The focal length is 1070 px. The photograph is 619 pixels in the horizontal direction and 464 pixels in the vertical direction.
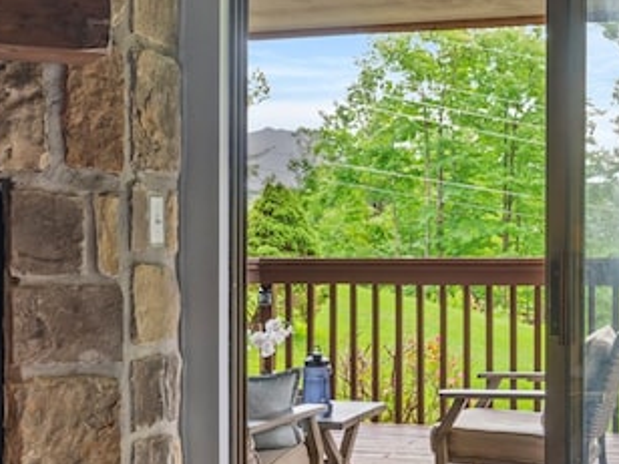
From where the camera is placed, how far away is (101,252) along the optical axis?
8.52 ft

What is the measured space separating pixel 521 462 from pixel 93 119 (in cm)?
219

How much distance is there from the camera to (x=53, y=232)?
2526 millimetres

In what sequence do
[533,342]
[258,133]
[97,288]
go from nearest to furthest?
[97,288] → [533,342] → [258,133]

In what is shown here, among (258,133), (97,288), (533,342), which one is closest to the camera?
(97,288)

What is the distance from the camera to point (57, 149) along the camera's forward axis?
2524 mm

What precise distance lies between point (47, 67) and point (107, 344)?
65cm

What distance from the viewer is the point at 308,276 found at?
6085mm

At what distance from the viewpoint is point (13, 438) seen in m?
2.49

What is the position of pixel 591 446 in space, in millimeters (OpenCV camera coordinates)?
(717, 548, 2679)

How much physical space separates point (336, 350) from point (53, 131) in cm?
411

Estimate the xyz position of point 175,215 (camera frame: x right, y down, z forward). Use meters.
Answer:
(-0.35, -0.04, 2.87)

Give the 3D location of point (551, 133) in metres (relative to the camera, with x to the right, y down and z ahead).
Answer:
(0.62, -0.25, 2.70)

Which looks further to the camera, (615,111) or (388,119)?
(388,119)

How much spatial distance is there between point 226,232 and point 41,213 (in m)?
0.62

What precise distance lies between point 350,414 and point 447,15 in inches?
81.4

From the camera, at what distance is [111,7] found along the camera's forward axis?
251 cm

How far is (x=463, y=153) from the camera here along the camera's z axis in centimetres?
815

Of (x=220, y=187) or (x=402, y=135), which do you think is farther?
(x=402, y=135)

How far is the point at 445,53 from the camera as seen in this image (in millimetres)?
8134

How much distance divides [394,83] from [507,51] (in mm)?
892

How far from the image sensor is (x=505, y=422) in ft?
13.5

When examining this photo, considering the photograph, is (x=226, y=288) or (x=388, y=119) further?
(x=388, y=119)
